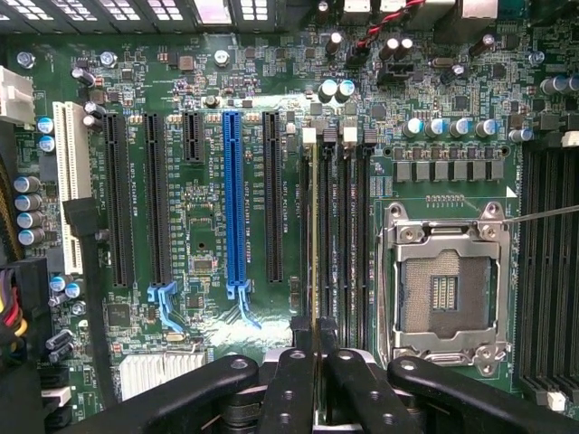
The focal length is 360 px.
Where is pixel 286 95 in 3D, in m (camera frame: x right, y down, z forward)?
(-0.001, -0.068, 0.191)

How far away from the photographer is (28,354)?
0.17 meters

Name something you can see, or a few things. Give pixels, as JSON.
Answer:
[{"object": "outer linkage bars", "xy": [195, 391]}, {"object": "ram", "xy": [314, 234]}]

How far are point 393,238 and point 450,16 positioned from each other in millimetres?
114

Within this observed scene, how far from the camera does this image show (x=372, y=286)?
0.658 ft

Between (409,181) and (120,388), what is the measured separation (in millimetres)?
199

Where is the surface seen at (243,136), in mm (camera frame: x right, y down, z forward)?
(-24, -46, 191)

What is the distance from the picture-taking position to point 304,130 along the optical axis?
0.569 ft

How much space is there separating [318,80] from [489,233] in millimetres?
127

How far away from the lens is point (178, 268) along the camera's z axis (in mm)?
196

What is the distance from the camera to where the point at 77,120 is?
177 millimetres

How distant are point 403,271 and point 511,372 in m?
0.09

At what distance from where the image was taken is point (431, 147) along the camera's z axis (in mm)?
195

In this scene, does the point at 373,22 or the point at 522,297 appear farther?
the point at 522,297

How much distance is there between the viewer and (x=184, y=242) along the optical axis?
19.5 centimetres

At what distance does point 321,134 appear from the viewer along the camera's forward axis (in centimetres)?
18.8
